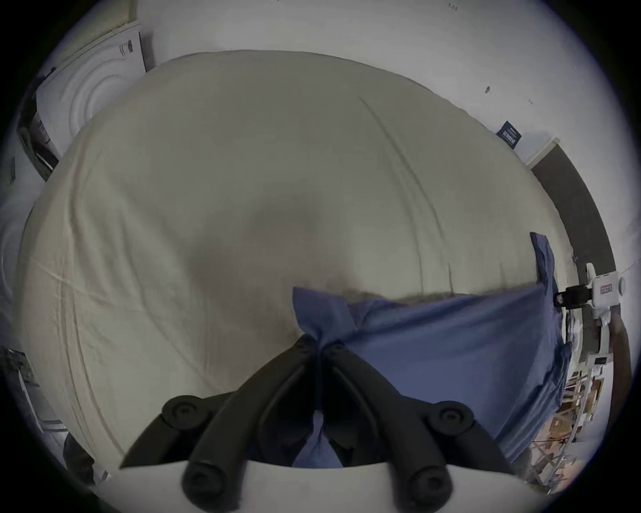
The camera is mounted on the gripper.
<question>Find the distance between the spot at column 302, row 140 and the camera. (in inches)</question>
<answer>Roughly 6.7 in.</answer>
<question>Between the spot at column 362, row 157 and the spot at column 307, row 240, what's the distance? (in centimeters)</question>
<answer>That's roughly 11.4 cm.</answer>
